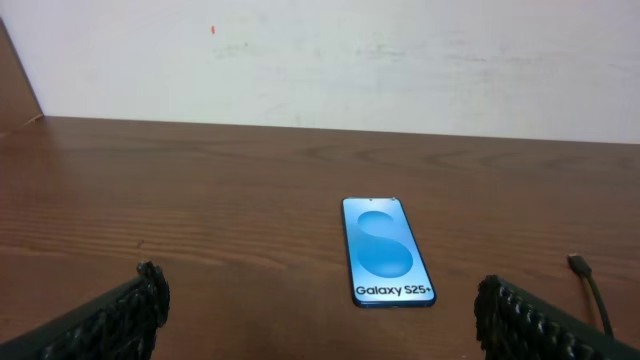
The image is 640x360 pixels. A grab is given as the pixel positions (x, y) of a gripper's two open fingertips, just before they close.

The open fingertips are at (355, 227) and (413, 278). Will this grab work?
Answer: No

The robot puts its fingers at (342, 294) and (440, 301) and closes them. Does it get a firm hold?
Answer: No

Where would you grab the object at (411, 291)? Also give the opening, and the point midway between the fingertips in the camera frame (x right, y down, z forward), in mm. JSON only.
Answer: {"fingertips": [[338, 245], [421, 246]], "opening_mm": 90, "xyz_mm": [62, 70, 348]}

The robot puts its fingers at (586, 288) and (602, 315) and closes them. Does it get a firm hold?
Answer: No

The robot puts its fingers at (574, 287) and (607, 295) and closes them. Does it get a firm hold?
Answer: Yes

